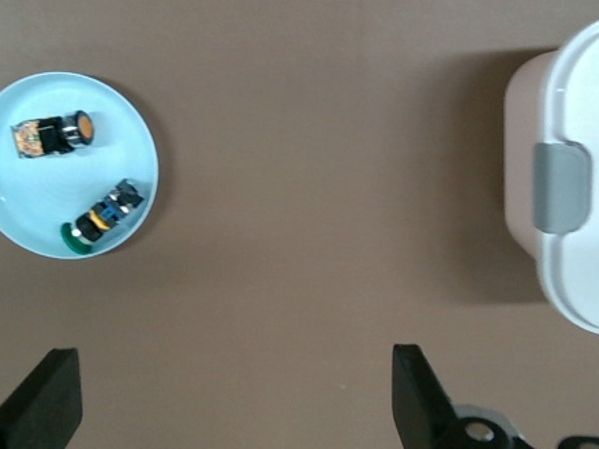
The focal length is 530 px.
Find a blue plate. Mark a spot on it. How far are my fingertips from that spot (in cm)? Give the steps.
Where the fingertips would meet: pixel (239, 356), depth: about 16.4 cm
Blue plate: pixel (23, 191), depth: about 53.6 cm
Forward = object depth - fingertip depth = 53.6 - 16.4 = 37.2 cm
Right of the fingertips: about -24.3 cm
Down from the fingertips: about -2.6 cm
Distance = sqrt(forward^2 + right^2 + down^2) = sqrt(37.2^2 + (-24.3)^2 + (-2.6)^2) = 44.5 cm
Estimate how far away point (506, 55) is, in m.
0.50
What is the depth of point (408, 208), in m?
0.53
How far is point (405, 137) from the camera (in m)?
0.52
